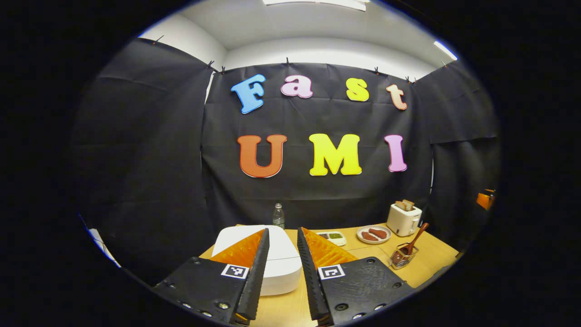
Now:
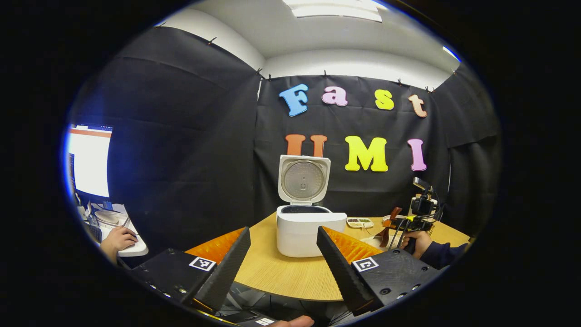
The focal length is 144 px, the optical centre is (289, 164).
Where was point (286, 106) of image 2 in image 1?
[238, 101]
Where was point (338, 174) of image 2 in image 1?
[302, 181]
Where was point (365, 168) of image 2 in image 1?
[333, 171]
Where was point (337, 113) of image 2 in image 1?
[299, 107]
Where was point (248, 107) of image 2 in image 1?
[194, 107]
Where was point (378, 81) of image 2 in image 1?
[351, 69]
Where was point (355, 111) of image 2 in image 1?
[322, 103]
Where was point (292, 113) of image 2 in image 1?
[245, 110]
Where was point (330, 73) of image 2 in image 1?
[294, 60]
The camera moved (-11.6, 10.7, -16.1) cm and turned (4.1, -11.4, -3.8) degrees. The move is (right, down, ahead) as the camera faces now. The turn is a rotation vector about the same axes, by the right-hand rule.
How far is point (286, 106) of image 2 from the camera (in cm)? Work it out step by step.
Same point in image 1: (238, 101)
Lens distortion: too large to triangulate
Estimated depth: about 115.6 cm
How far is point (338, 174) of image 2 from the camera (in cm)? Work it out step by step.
Same point in image 1: (302, 181)
Lens distortion: small
With the camera's turn undone = (302, 181) rotated by (-4.1, 11.4, 3.8) degrees = (331, 194)
Parallax in y = 194 - 174 = 20 px
Pixels from centre = 194 - 164 = 30 px
Depth = (focal length * move down - pixels from centre * move ahead) / parallax = (144 * 10.7 - 30 * (-16.1)) / 20 = (1540.8 - (-483)) / 20 = 2023.8 / 20 = 101.2 cm
